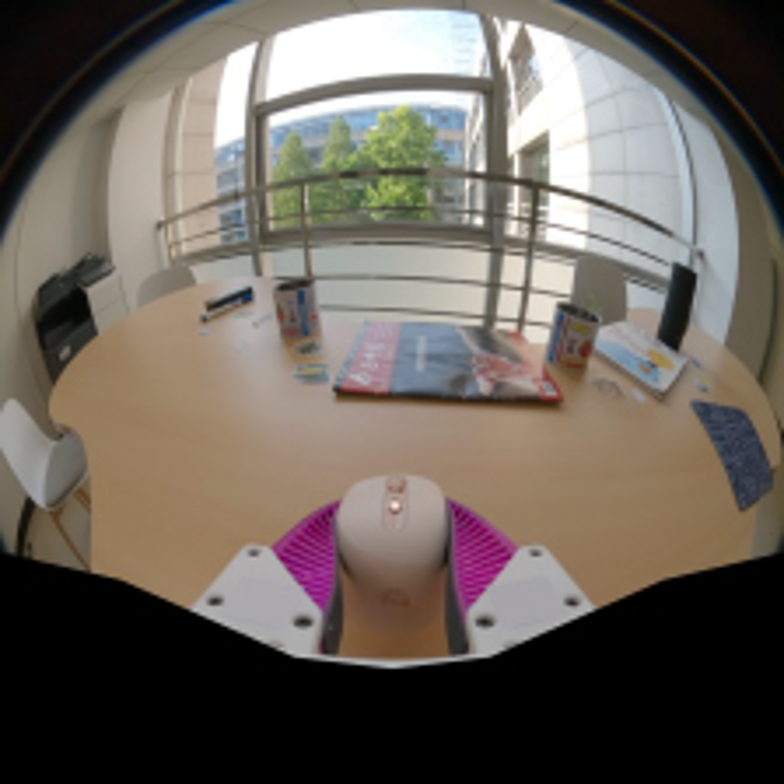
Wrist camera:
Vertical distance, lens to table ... 21 cm.
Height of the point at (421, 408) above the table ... 0 cm.
